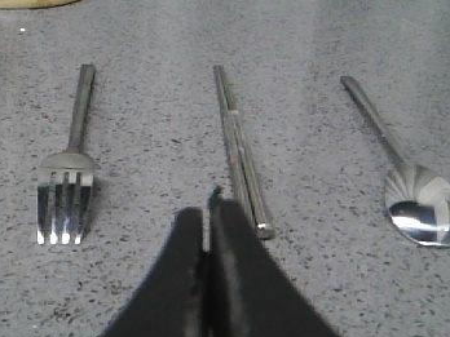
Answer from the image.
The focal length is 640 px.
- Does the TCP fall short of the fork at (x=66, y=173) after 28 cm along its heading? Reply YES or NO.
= NO
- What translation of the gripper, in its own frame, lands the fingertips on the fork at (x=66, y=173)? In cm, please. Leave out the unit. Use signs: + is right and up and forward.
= [-6.3, -6.9, 15.3]
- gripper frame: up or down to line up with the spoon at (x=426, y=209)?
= down
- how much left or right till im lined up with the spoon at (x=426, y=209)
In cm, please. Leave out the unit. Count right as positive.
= 10.0
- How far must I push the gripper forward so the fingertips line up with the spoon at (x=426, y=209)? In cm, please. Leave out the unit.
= 15.7
